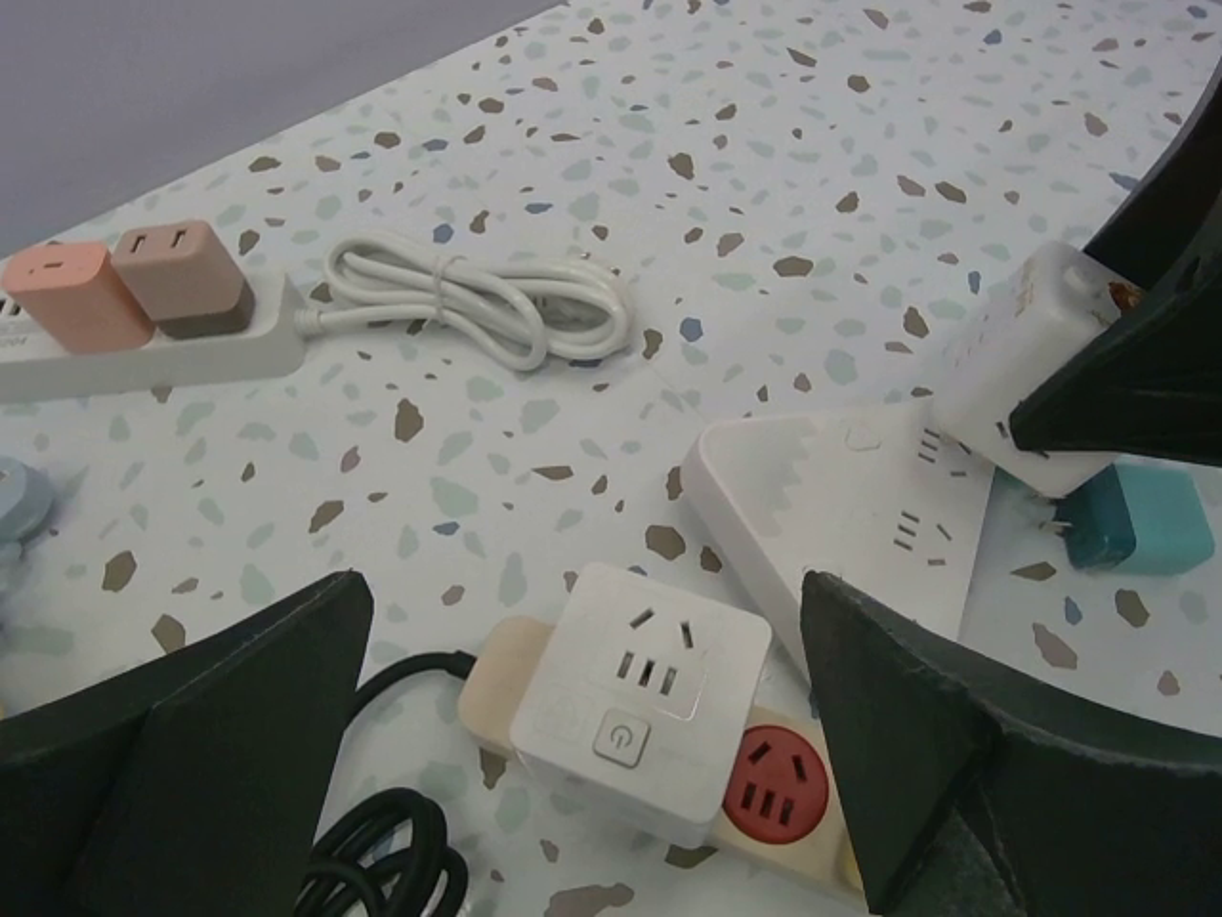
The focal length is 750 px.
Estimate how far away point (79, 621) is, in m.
0.31
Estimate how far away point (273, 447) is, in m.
0.35
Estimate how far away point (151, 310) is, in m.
0.34
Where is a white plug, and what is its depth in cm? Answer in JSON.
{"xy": [631, 721], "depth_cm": 19.7}
